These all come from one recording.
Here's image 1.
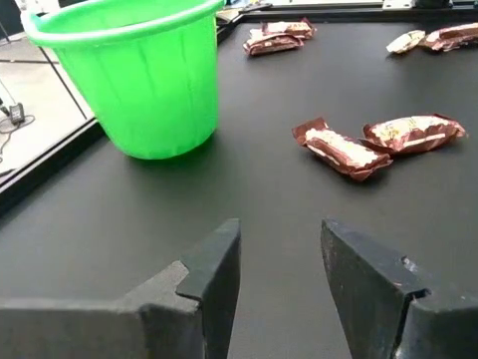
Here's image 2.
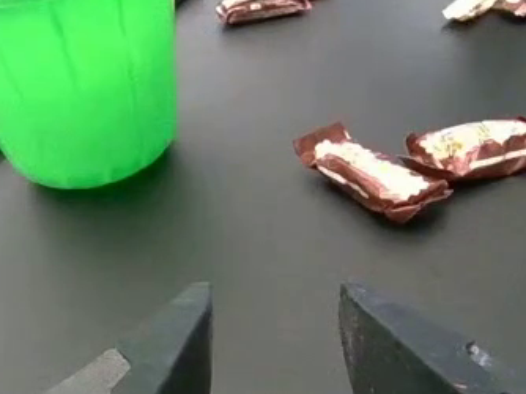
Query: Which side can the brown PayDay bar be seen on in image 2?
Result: Right.
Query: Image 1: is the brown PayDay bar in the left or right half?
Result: Right.
